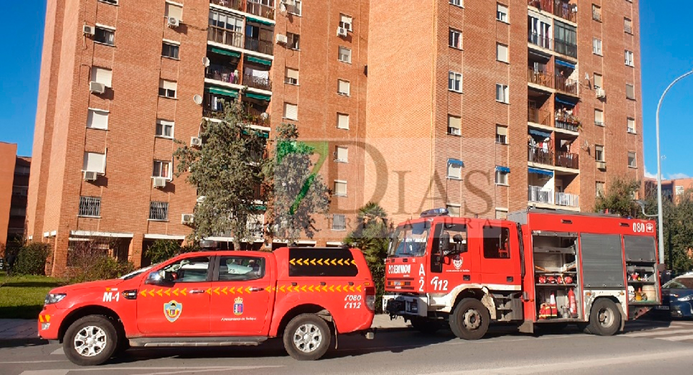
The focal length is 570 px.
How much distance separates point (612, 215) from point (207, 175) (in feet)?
43.8

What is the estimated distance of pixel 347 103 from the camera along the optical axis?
3600 cm

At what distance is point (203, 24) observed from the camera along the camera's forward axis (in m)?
32.4

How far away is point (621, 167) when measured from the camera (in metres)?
38.0

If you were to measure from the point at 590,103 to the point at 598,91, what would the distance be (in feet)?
3.13

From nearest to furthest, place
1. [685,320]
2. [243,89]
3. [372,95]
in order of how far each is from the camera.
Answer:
1. [685,320]
2. [243,89]
3. [372,95]

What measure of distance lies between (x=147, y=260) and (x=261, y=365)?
2350cm

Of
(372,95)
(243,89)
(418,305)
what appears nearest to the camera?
(418,305)

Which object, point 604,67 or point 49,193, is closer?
point 49,193

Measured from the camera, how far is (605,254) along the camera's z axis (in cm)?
1430

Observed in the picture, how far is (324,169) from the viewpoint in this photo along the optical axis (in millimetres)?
33812

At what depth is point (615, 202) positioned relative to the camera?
3234 centimetres

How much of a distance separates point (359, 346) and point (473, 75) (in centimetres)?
2375

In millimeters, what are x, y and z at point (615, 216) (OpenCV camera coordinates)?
(6903, 744, 14695)

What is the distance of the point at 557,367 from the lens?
30.1 ft

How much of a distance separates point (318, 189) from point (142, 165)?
1173 centimetres

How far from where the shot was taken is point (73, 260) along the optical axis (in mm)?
23922

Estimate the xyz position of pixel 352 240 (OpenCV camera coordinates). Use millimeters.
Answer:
(192, 1712, 18609)

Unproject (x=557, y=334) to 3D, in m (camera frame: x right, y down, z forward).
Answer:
(5.20, 3.63, 14.16)

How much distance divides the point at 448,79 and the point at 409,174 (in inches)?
216

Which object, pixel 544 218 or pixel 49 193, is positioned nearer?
pixel 544 218

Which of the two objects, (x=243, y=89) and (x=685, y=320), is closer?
(x=685, y=320)

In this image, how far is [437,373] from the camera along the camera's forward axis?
27.8 feet
